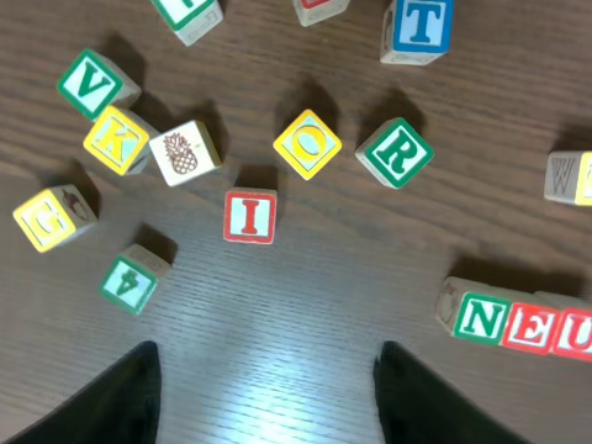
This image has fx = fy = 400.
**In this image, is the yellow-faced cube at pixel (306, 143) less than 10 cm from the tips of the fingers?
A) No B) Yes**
A

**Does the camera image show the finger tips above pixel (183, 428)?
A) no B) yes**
B

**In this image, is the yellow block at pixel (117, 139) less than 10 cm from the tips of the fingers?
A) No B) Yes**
A

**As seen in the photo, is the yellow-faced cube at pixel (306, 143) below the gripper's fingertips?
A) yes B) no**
B

